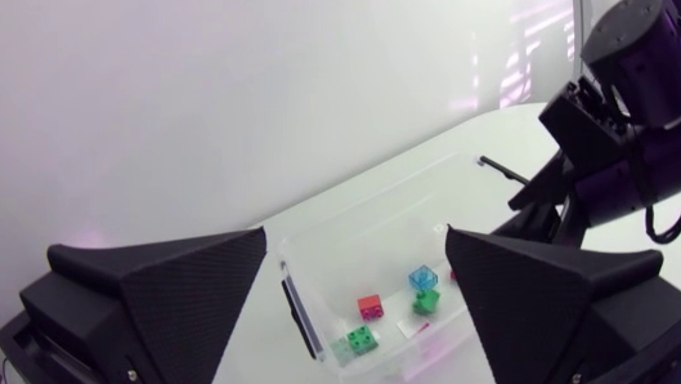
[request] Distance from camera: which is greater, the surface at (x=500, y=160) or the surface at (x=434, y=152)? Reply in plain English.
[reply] The surface at (x=434, y=152) is further away.
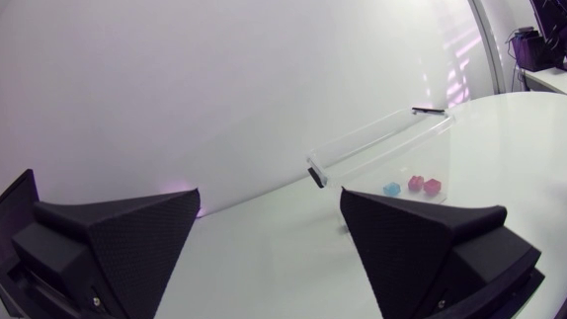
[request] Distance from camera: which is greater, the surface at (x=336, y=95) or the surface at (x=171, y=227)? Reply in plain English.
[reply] The surface at (x=336, y=95) is further away.
